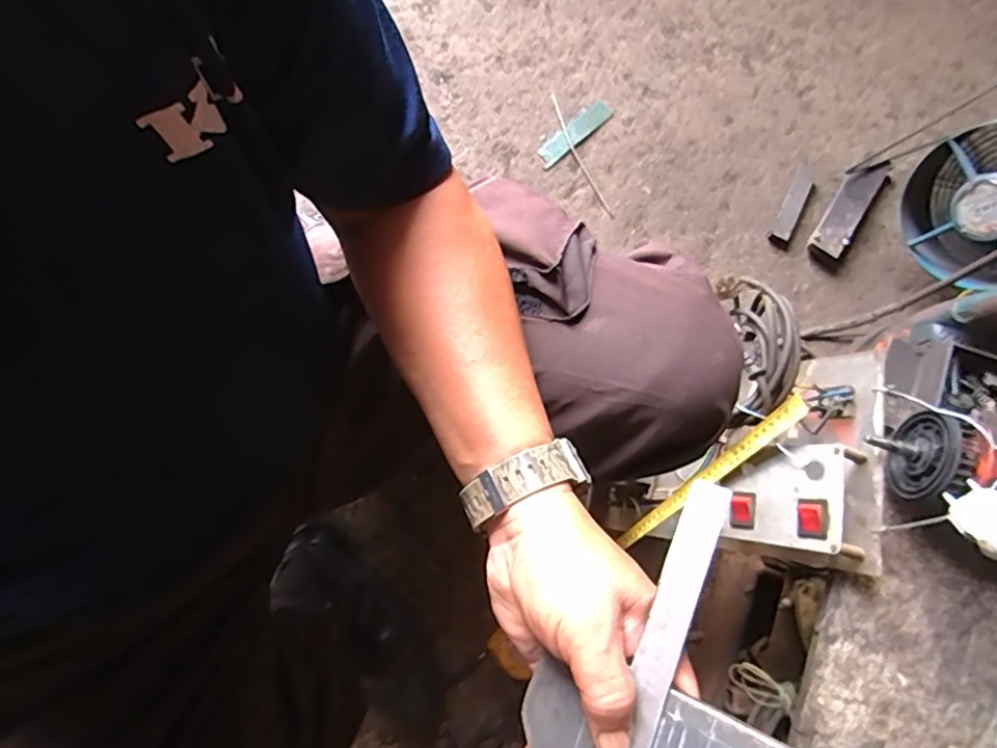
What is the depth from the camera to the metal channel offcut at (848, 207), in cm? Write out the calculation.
Opposite edges: (886, 161), (822, 265)
True size across the view: about 18.3 cm
Size in pixels = sqrt((886 - 822)^2 + (265 - 161)^2) = 122 px
Focal length: about 590 px
Depth = focal length * true size / size in pixels = 590 * 18.3 / 122 = 88.5 cm
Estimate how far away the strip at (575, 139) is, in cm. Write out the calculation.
Opposite edges: (541, 159), (608, 105)
True size across the view: about 13.2 cm
Size in pixels = sqrt((608 - 541)^2 + (159 - 105)^2) = 86 px
Depth = focal length * true size / size in pixels = 590 * 13.2 / 86 = 90.6 cm
